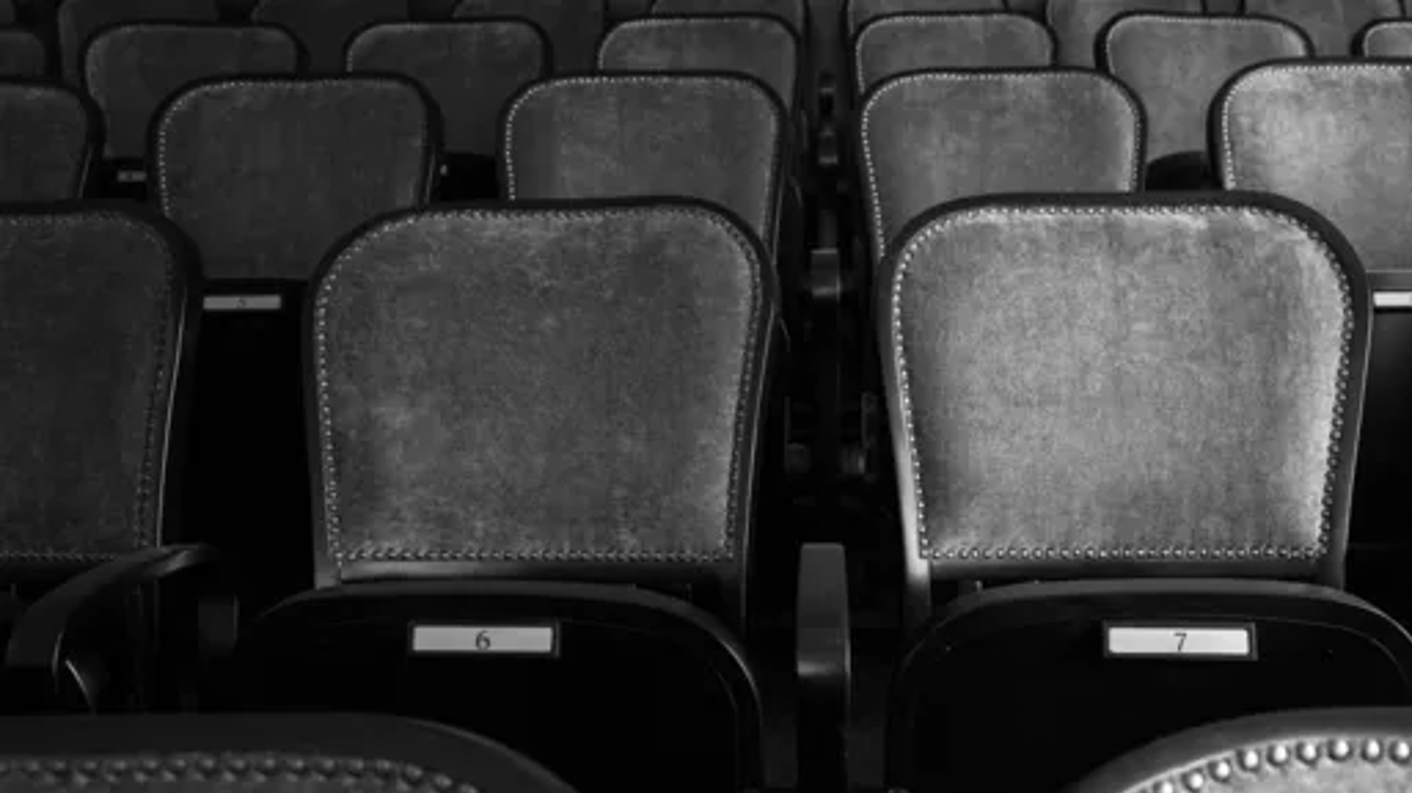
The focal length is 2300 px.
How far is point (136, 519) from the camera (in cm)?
250.9
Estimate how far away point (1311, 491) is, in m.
2.422
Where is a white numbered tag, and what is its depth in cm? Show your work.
Location: (1179, 642)
Edges: (1107, 640), (1253, 642)
Apparent size = √((1253 − 1107)² + (642 − 640)²) = 146 px
Physical size ≈ 12.9 cm
Distance = focal length × physical size / apparent size = 2300 × 12.9 / 146 = 203.2 cm
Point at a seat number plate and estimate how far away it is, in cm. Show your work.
Location: (485, 640)
Edges: (411, 637), (557, 640)
Apparent size = √((557 − 411)² + (640 − 637)²) = 146 px
Physical size ≈ 13.2 cm
Distance = focal length × physical size / apparent size = 2300 × 13.2 / 146 = 207.9 cm
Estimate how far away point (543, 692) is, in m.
2.092
